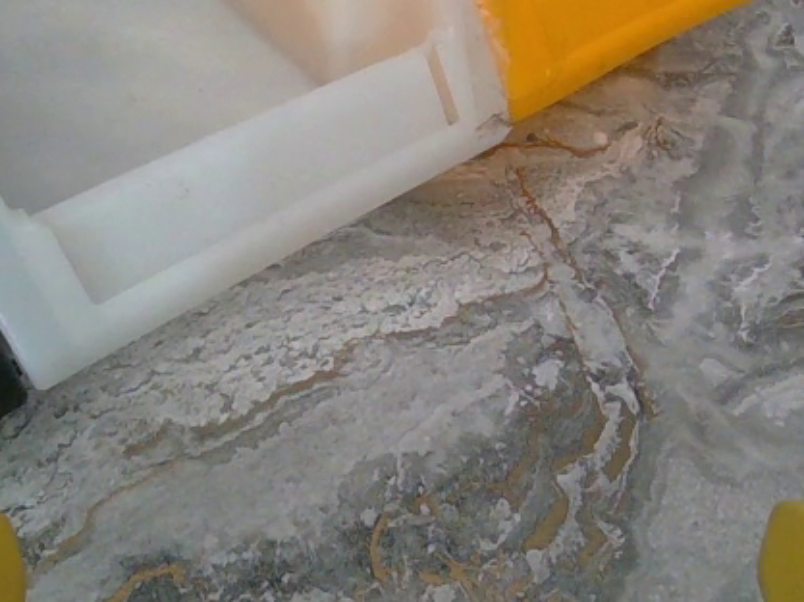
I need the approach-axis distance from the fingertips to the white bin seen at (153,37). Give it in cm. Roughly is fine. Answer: 18 centimetres
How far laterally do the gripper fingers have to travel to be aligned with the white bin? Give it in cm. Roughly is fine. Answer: 8 centimetres left
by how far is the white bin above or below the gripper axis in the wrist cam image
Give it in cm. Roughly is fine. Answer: 3 centimetres up
